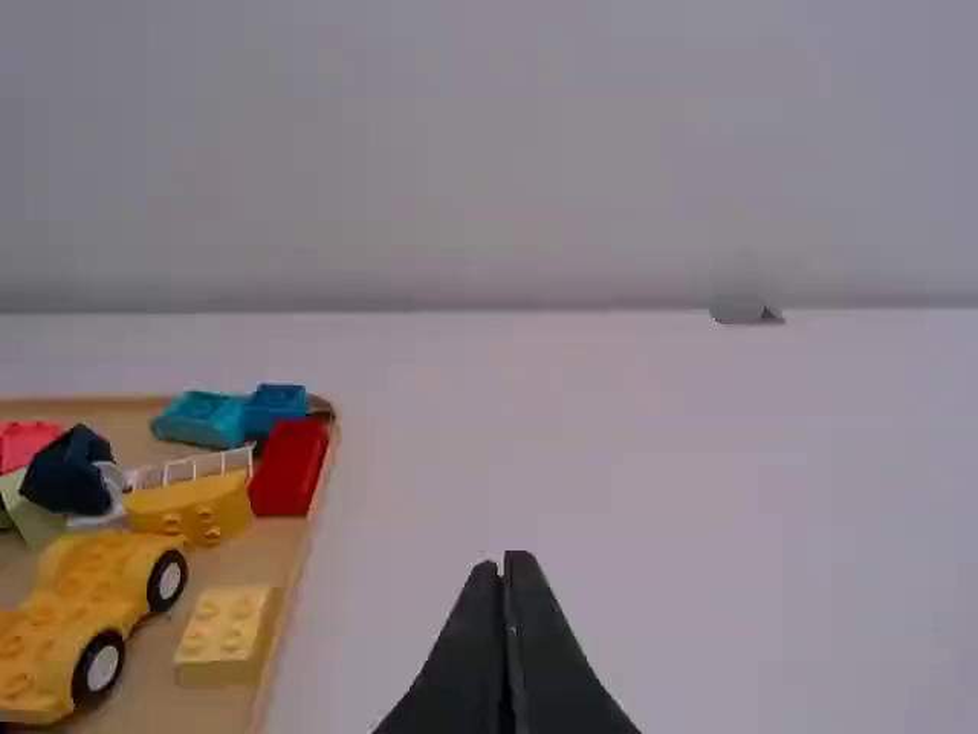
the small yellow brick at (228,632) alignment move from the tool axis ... Left 12.2 centimeters and down 14.6 centimeters
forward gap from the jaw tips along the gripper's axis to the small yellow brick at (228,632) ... 11.5 centimeters
